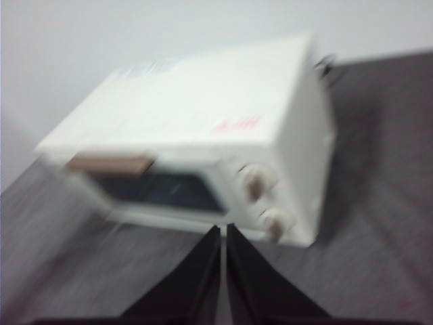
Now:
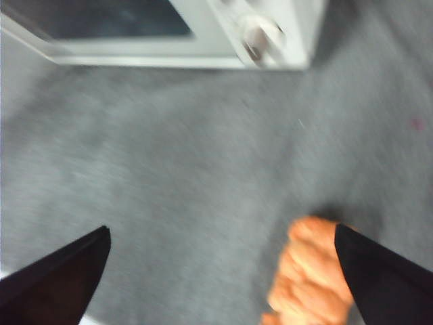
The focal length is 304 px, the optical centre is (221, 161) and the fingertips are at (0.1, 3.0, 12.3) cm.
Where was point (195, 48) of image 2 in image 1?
[224, 220]
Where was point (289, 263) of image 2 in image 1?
out of view
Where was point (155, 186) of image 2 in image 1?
out of view
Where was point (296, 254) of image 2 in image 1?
out of view
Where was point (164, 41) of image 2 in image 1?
[199, 211]
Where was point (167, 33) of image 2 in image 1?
[203, 207]
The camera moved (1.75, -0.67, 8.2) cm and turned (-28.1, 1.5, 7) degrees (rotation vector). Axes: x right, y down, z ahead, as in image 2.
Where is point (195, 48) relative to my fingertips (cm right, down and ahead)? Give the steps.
Match in image 1: (224, 220)
Lens distortion: small
Without the rotation = (224, 220) rotated by (28.1, -1.5, -7) degrees = (214, 67)
Shift in x = 214 - 195 = 19 px
Pixels from centre = 214 - 221 = -7 px
Depth = (focal length * move right - pixels from centre * move ahead) / shift = (304 * 1.75 - (-7) * 8.2) / 19 = (532 - (-57.4)) / 19 = 589.4 / 19 = 31.0 cm
Right of the camera = (x - centre x) * depth / focal length = (195 - 221) * 31.0 / 304 = -2.7 cm
Down from the camera = (y - centre y) * depth / focal length = (48 - 161) * 31.0 / 304 = -11.5 cm
From the fingertips = (right, down, depth) - fingertips = (-2.7, -11.5, 31.0) - (0.1, 3.0, 12.3) = (-2.8, -14.5, 18.7) cm
Is that point where the fingertips would close? no
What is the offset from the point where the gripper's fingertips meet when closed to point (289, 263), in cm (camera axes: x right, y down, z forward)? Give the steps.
Match in image 1: out of view, so can't triangulate
Depth ~ 23.3 cm
Right of the camera = (x - centre x) * depth / focal length = (289 - 221) * 23.3 / 304 = 5.2 cm
Down from the camera = (y - centre y) * depth / focal length = (263 - 161) * 23.3 / 304 = 7.8 cm
From the fingertips = (right, down, depth) - fingertips = (5.2, 7.8, 23.3) - (0.1, 3.0, 12.3) = (5.1, 4.8, 11.0) cm
Is that point where the fingertips would close? no
